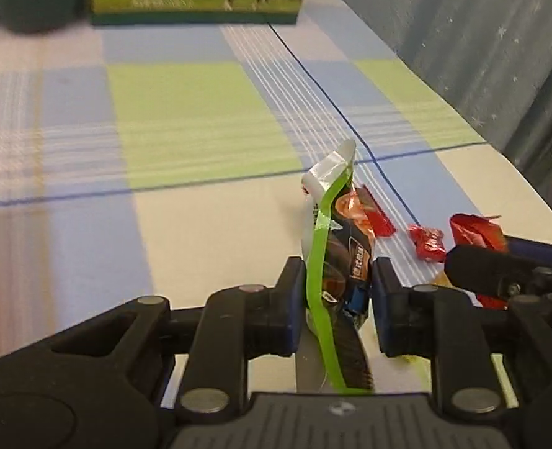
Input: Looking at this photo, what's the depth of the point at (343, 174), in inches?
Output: ~6.8 in
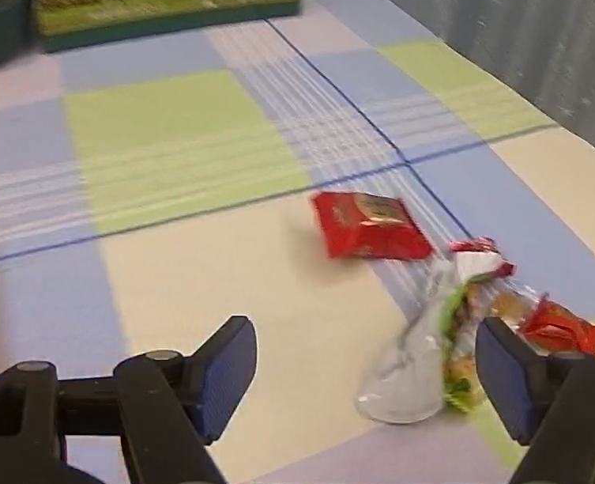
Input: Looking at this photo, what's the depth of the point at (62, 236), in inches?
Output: ~13.7 in
